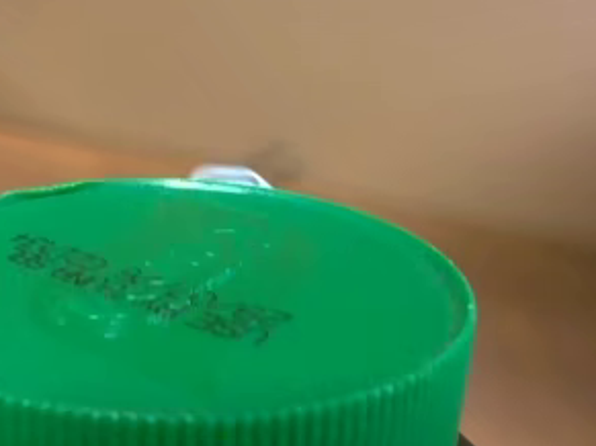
**Question:** How far from pixel x=162, y=72 is pixel x=496, y=176, in centimeters?
**Answer:** ~48.5 cm

**Question:** Report the depth difference of pixel x=162, y=72 with respect to the green-capped container near x=168, y=361. Answer in centimeters.
**Answer:** ~57.5 cm

**Question:** What's the distance from my viewpoint to pixel x=211, y=164, in centimeters?
**Answer:** ~76.0 cm

**Question:** Next, the distance between pixel x=183, y=399 and the green-capped container near x=168, y=361. Answer in centimeters.
**Answer:** ~0.5 cm

**Question:** is pixel x=506, y=88 nearer to camera compared to pixel x=496, y=176
Write 1 for yes and 0 for no.
**Answer:** 1

**Question:** Pixel x=543, y=179 or pixel x=183, y=399, which one's closer?
**Answer:** pixel x=183, y=399

**Question:** Camera-to-pixel x=457, y=15 range, in centimeters?
**Answer:** ~65.9 cm

**Question:** Next, the distance between pixel x=457, y=15 and pixel x=211, y=164. Answer in centimeters.
**Answer:** ~29.5 cm

